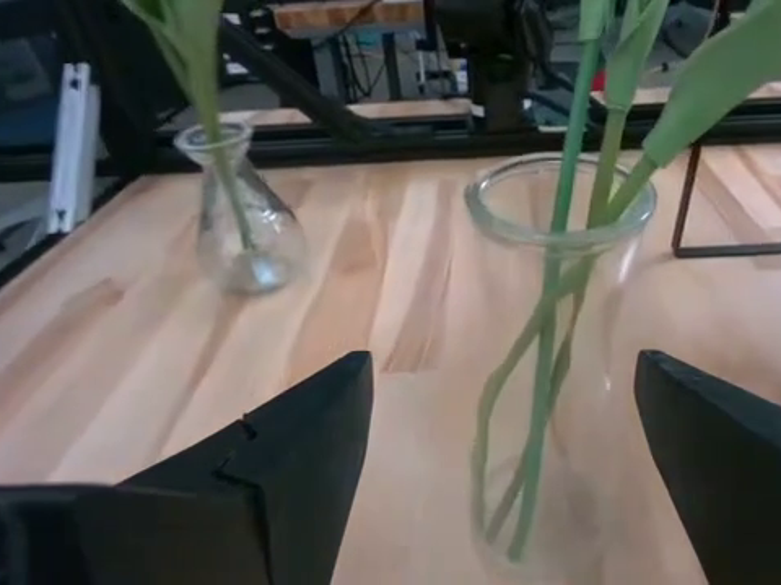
Pulling a string tight with the long leaf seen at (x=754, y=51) as the anchor and the vase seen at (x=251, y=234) as the far end, which way does it stretch in the image, left or right?
Answer: left
With +z pointing forward from the camera, does the long leaf have the lesser z coordinate compared with the vase?
Answer: yes
If the box drawn around the long leaf is expanded until it covers the vase too, which vertical edge of the box stays where it was, the left or right one?
Answer: right
If the only one of the vase and the long leaf left unmoved is the one nearest the lens, is the long leaf left unmoved?
Answer: yes
